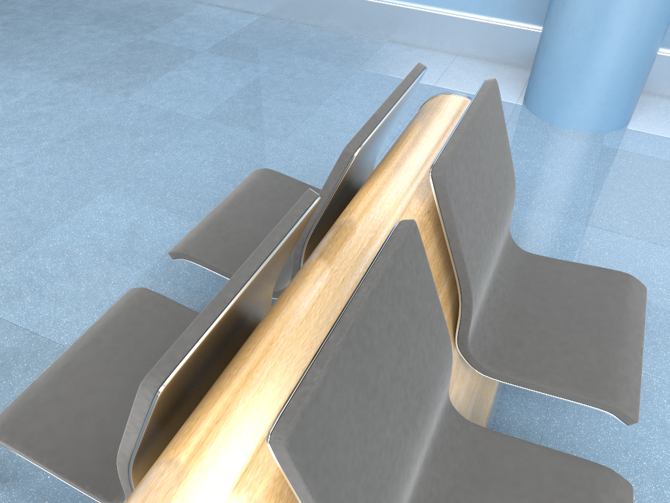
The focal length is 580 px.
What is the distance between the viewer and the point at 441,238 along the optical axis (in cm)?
132

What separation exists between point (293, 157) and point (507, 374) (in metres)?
1.72

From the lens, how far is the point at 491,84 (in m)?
1.44

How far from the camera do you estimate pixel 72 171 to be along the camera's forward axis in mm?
2663

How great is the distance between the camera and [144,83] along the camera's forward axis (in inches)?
132

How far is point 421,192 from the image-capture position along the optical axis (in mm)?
1284

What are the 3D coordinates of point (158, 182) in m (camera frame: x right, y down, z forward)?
(-0.80, -0.31, 2.62)

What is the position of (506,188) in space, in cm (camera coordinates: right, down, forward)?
(46, -17, 154)

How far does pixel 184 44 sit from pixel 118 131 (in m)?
1.14

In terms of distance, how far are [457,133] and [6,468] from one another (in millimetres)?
1475

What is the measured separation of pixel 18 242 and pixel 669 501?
238 centimetres

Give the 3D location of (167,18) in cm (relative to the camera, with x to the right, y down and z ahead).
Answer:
(-119, -166, 414)

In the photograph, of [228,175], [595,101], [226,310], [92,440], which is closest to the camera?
[226,310]

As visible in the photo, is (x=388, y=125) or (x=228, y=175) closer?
(x=388, y=125)

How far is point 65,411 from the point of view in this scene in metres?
1.26

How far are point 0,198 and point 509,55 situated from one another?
2993mm

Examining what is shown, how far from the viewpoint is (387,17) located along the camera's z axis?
388 cm

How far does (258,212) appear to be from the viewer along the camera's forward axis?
182 cm

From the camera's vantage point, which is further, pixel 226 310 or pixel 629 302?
pixel 629 302

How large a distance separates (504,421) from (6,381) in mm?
1532

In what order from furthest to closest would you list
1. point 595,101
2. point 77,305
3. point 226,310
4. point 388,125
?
point 595,101, point 77,305, point 388,125, point 226,310

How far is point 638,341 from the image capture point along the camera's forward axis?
1.49 meters

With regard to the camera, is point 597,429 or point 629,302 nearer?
point 629,302
